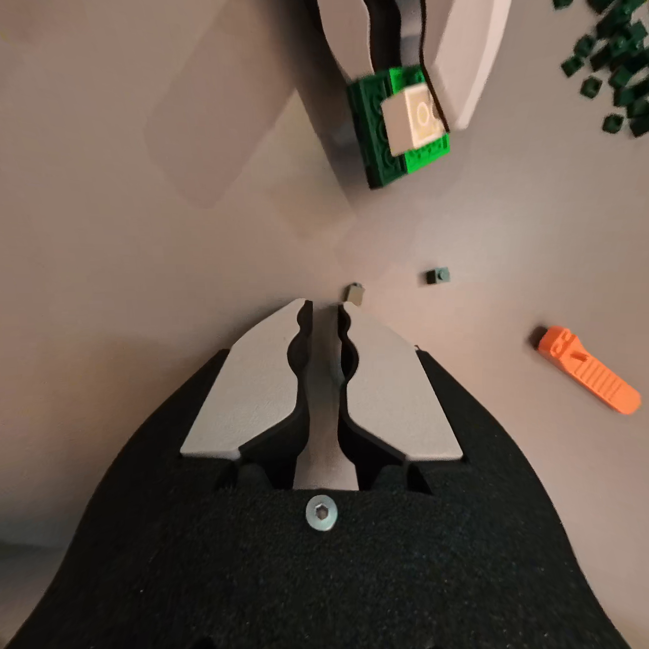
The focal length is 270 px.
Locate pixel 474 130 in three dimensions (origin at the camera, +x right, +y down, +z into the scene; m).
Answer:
(0.082, -0.105, 0.148)

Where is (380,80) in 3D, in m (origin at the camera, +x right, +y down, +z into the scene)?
(0.019, -0.082, 0.091)

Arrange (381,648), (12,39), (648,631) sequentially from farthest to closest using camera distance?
(648,631), (12,39), (381,648)

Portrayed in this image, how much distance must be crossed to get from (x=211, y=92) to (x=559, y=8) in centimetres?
19.0

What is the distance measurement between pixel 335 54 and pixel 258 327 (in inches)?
4.43

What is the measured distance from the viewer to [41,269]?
0.140 metres

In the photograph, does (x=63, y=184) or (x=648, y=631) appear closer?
(x=63, y=184)

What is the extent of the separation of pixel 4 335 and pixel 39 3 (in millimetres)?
162

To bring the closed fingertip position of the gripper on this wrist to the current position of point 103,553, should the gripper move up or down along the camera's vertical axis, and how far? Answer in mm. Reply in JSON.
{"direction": "down", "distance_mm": 49}

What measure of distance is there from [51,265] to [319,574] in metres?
0.184

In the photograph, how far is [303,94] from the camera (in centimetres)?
14.1

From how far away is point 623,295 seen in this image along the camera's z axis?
0.160 metres

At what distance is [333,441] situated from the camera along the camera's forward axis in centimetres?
15.7

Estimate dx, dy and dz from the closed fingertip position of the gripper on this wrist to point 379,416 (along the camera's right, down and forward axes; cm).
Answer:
(1.4, 3.4, -7.2)

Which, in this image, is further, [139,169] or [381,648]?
[139,169]

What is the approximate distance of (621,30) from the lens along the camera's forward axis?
14.2 centimetres

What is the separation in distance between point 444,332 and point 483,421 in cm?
9.2

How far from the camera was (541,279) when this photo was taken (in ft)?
0.515

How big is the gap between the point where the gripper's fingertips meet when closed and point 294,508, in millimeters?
103

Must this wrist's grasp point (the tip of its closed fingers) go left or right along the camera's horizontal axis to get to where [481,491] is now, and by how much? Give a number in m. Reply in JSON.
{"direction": "right", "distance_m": 0.033}

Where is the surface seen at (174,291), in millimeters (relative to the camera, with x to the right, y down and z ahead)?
(-80, -17, 145)

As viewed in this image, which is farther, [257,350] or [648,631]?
[648,631]

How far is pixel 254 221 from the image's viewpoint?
0.476ft

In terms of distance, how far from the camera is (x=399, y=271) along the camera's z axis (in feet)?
0.498

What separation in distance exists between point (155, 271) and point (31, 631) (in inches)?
5.32

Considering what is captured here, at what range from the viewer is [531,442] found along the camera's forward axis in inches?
6.45

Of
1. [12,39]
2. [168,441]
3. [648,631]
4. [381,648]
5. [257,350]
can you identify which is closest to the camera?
[381,648]
